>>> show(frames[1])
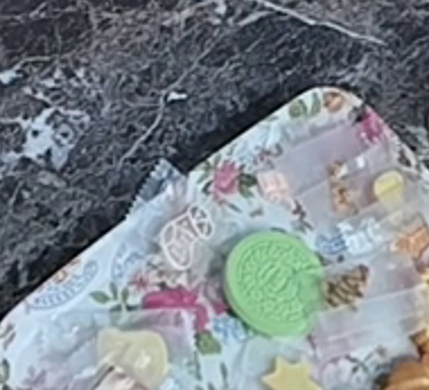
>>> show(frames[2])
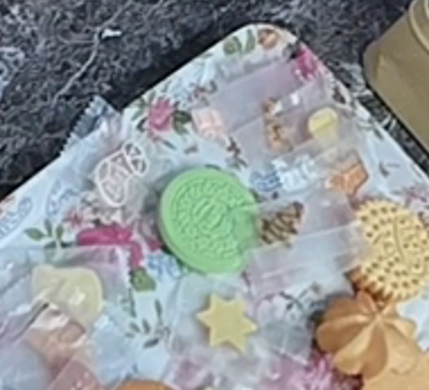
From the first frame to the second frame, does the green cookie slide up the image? Yes.
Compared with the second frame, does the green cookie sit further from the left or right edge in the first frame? Left.
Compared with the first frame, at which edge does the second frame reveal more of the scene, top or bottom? Bottom.
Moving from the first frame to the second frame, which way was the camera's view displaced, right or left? Right.
